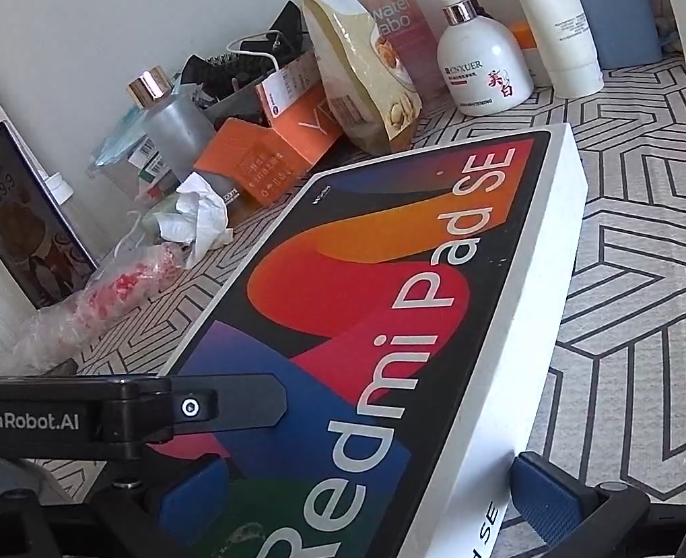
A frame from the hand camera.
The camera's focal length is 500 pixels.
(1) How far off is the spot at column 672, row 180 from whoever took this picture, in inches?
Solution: Roughly 9.4 inches
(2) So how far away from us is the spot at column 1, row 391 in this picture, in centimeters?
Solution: Roughly 10.8 centimeters
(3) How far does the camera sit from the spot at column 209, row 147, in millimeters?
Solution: Roughly 446 millimeters
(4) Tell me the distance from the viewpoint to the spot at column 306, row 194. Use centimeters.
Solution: Roughly 29.3 centimeters
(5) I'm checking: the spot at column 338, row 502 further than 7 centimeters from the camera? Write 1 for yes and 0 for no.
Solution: 1
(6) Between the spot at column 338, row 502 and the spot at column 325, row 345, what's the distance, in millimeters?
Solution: Roughly 61 millimeters
